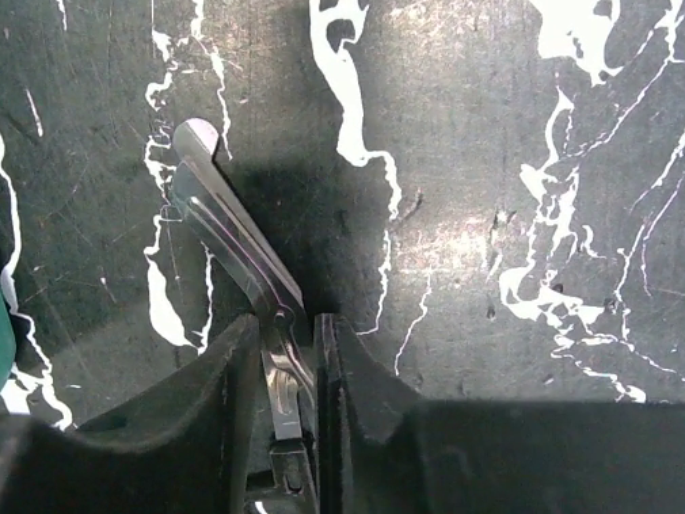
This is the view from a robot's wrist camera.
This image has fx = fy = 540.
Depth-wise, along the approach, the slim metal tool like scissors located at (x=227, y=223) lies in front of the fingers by 0.6 inches.
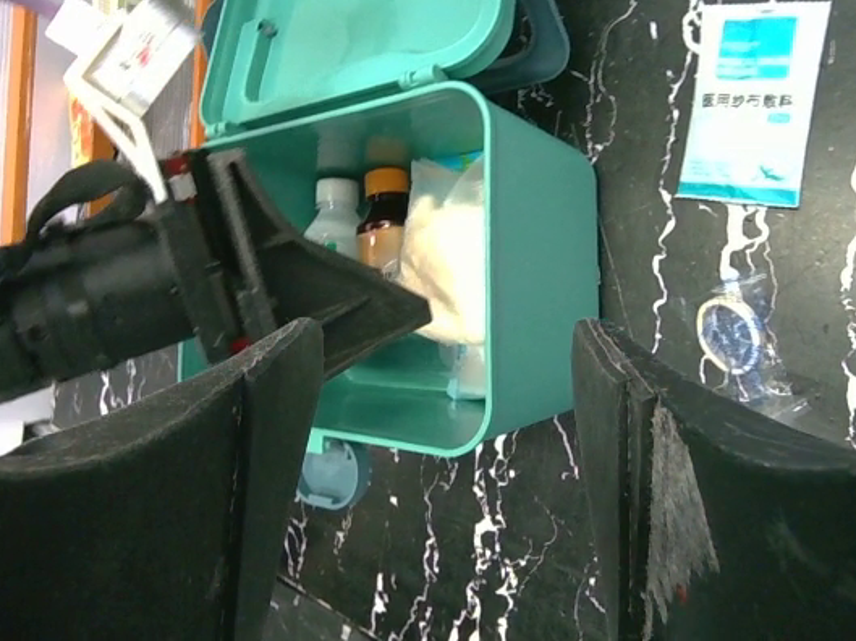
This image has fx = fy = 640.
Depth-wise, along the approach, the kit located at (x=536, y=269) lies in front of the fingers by 3.8 inches.
